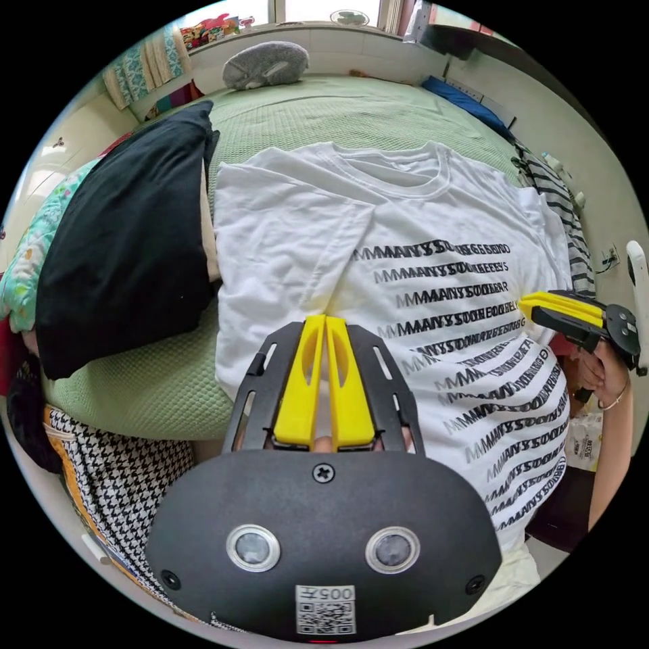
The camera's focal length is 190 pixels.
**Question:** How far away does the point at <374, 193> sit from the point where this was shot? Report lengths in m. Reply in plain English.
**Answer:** The depth is 0.190 m.

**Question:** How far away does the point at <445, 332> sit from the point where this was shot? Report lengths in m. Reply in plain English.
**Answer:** The depth is 0.173 m.

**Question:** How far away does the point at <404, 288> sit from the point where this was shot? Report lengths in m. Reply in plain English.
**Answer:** The depth is 0.172 m.

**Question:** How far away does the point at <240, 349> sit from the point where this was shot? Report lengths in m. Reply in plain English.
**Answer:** The depth is 0.154 m.

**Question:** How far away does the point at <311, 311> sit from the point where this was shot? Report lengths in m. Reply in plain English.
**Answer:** The depth is 0.170 m.

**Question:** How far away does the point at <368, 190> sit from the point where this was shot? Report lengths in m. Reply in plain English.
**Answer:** The depth is 0.189 m.

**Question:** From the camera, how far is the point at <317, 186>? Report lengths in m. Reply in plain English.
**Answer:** Roughly 0.191 m from the viewpoint.

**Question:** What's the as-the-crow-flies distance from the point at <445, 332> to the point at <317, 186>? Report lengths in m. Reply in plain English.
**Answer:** roughly 0.221 m

